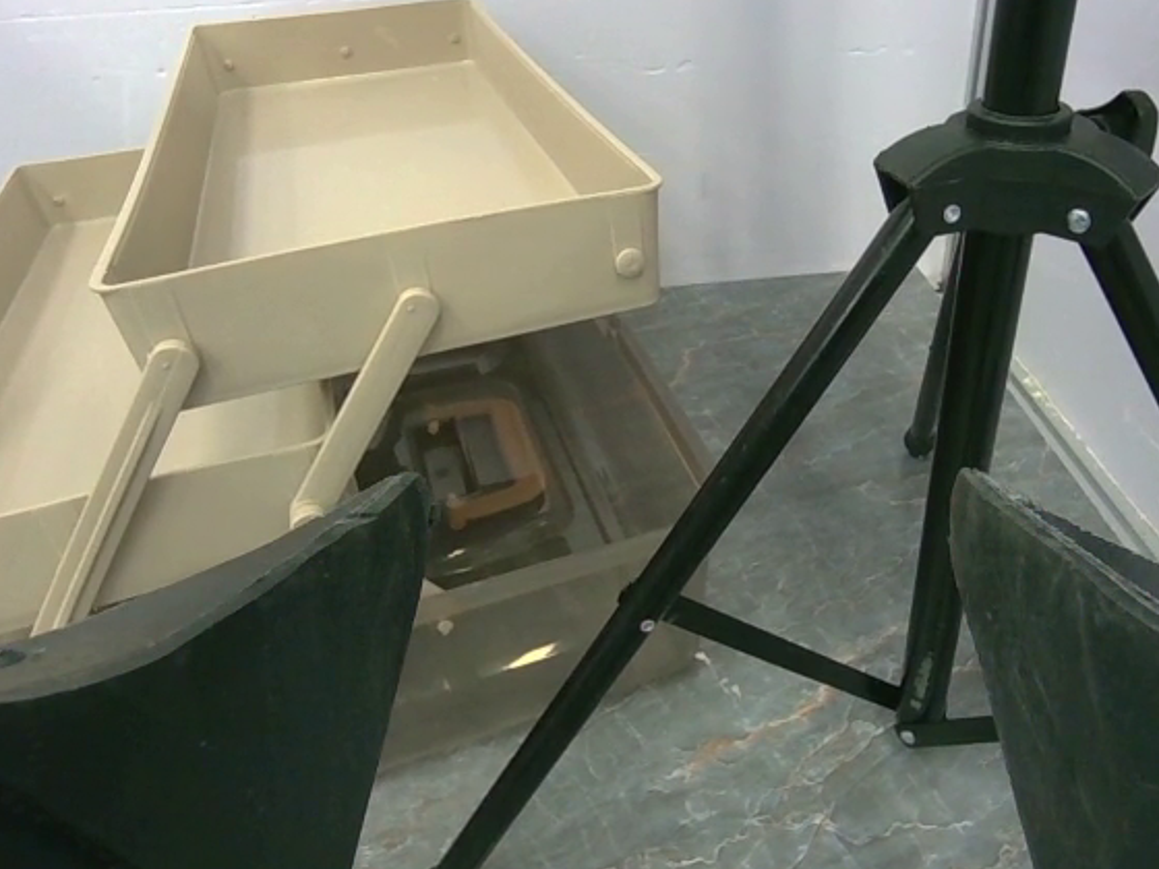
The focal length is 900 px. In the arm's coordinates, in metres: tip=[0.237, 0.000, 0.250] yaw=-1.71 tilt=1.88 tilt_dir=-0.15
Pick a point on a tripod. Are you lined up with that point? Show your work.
Tripod: at (1031, 168)
Spot straight below the gripper: below the picture
Gap right in the picture ≈ 0.083 m
Gap up in the picture ≈ 0.097 m
Picture right, in the arm's axes = (cos(yaw), sin(yaw)) = (cos(-1.71), sin(-1.71)) = (-0.139, -0.990)
Picture up, in the arm's axes = (-sin(yaw), cos(yaw)) = (0.990, -0.139)
Move = gap right × picture right + gap up × picture up = 0.083 × (-0.139, -0.990) + 0.097 × (0.990, -0.139) = (0.084, -0.096) m
Target = tip + move = (0.237, 0.000) + (0.084, -0.096) = (0.321, -0.096) m
Length of the move = √(0.084² + (-0.096)²) = 0.128 m
Lined up (within 0.02 m)? 0.128 ≥ 0.02, so no
